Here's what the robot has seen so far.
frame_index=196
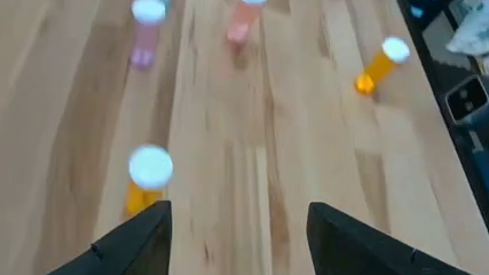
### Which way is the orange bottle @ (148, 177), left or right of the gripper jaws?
Left.

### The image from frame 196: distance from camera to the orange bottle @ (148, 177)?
8.9 in.

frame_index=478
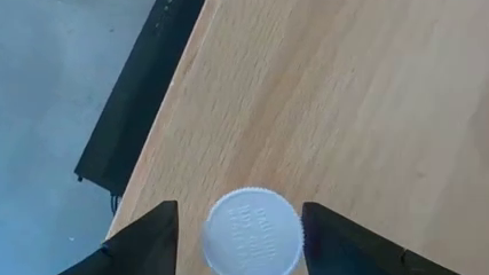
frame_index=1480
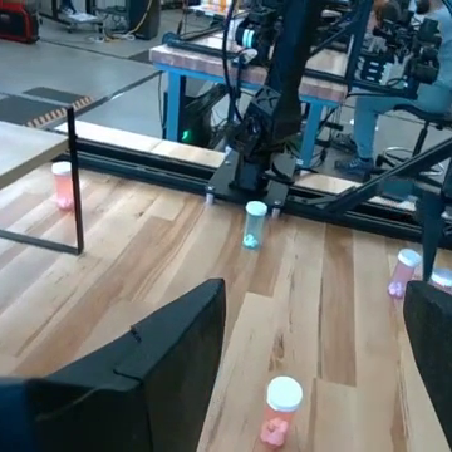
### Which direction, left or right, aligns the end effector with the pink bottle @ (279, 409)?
Left.

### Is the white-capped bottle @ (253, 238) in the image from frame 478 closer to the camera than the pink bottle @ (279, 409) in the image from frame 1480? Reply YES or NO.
YES.

